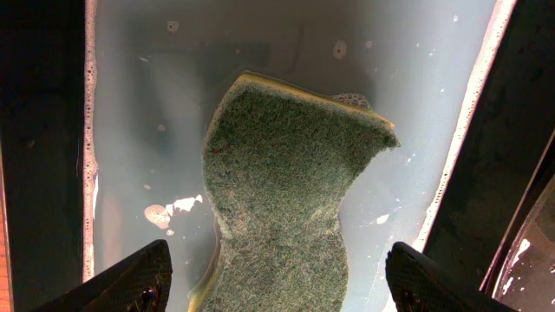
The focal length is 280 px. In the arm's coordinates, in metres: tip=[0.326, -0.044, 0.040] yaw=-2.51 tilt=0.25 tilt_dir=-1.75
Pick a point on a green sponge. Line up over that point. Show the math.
Green sponge: pixel (285, 191)
Spot straight below the gripper: (267, 222)
Error right in the picture ≈ 0.007 m
Error up in the picture ≈ 0.015 m
Picture right, in the arm's axes = (cos(yaw), sin(yaw)) = (cos(-2.51), sin(-2.51)) = (-0.807, -0.590)
Picture up, in the arm's axes = (-sin(yaw), cos(yaw)) = (0.590, -0.807)
Move = error right × picture right + error up × picture up = 0.007 × (-0.807, -0.590) + 0.015 × (0.590, -0.807) = (0.003, -0.016) m
Goal = tip + move = (0.326, -0.044) + (0.003, -0.016) = (0.329, -0.060) m
Distance to move = √(0.003² + (-0.016)²) = 0.016 m
Lined up already (within 0.02 m)? 0.016 < 0.02, so yes
